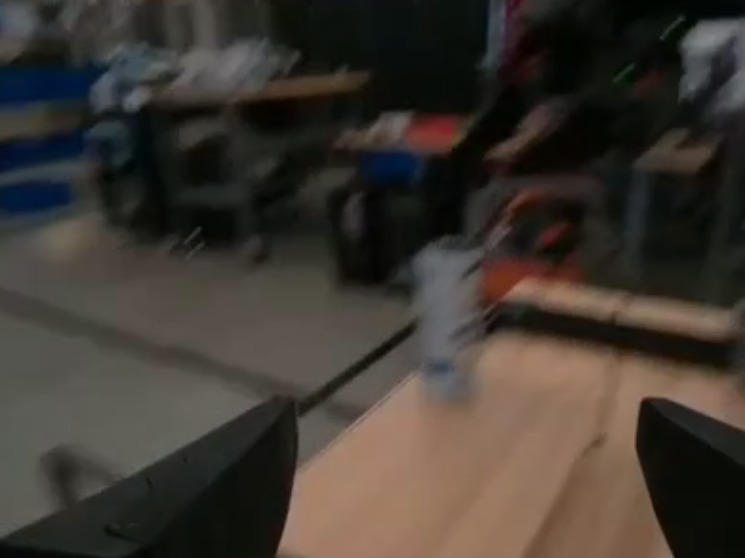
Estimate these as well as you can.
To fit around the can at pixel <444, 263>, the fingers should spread 56mm.
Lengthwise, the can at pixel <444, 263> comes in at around 157mm.
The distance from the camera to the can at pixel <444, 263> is 539mm.
